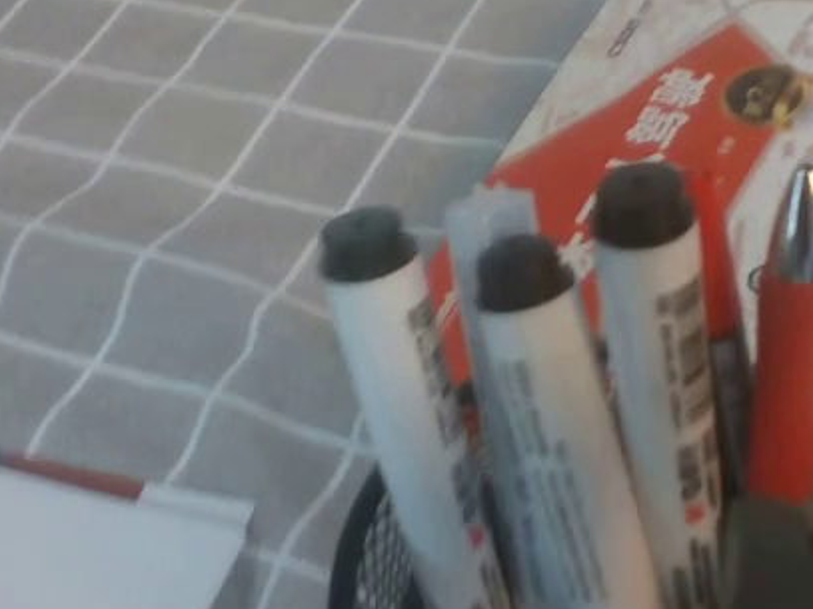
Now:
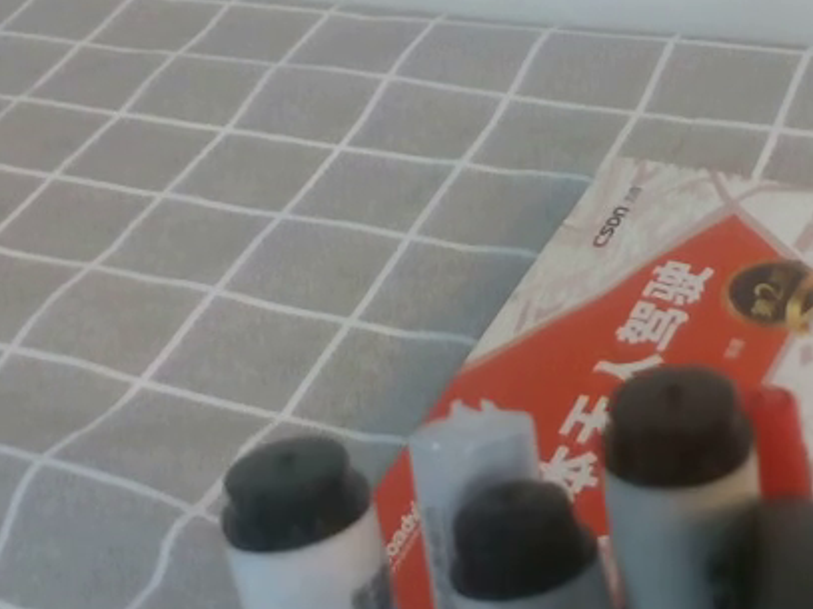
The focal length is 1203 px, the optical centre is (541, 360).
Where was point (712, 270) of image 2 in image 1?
[712, 75]
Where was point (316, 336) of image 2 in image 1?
[368, 143]
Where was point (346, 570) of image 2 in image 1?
[402, 296]
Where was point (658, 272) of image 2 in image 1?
[664, 78]
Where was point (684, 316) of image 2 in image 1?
[684, 118]
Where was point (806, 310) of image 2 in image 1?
[790, 109]
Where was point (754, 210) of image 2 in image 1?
[752, 19]
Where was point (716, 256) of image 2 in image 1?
[716, 62]
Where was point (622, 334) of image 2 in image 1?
[630, 135]
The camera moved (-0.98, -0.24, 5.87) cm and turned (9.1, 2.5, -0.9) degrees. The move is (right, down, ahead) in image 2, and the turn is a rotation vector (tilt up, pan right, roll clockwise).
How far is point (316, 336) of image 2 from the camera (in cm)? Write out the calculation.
Same point in image 1: (368, 143)
Lens distortion: small
Corrected for the turn = (368, 143) rotated by (-9.1, -2.5, 0.9) degrees = (319, 332)
Parallax in y = 332 - 336 = -4 px, too small to triangulate
Depth by eye ≈ 36.2 cm
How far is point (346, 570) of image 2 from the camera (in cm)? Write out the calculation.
Same point in image 1: (402, 296)
Lens distortion: small
Corrected for the turn = (402, 296) rotated by (-9.1, -2.5, 0.9) degrees = (347, 485)
Parallax in y = 485 - 570 = -85 px
Pixels from centre = 485 - 360 = 125 px
Depth = (focal length · move down - pixels from centre · move ahead) / parallax = (1203 · (-0.24) - 125 · 5.87) / (-85) = (-288.72 - 733.75) / (-85) = -1022.47 / (-85) = 12.0 cm
